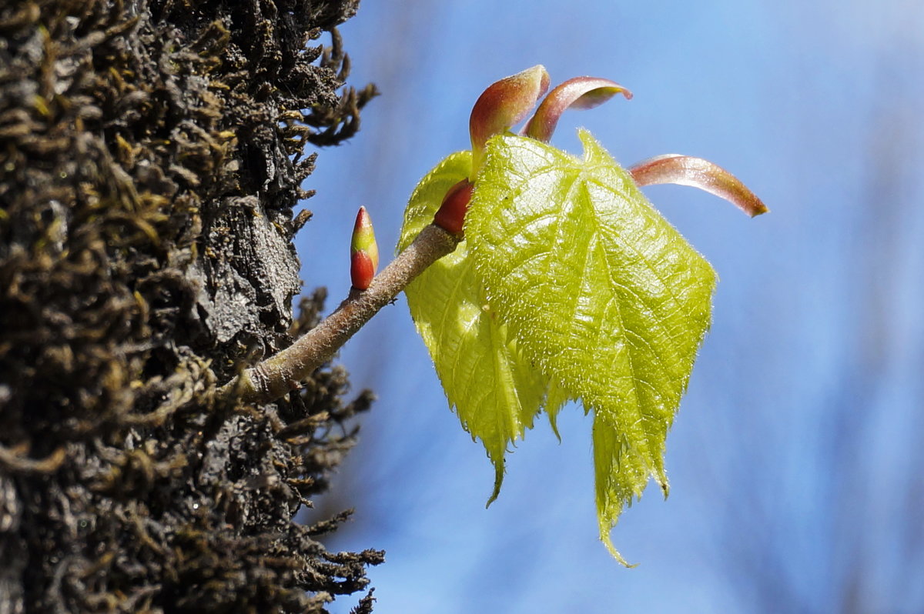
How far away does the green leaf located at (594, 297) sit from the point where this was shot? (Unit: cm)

10.7

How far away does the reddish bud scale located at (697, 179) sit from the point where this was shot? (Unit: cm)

11.5

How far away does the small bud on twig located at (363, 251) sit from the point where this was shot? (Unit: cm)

11.3

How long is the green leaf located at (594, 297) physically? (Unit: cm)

3.4

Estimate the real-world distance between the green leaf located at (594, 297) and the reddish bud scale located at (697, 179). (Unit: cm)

1.8

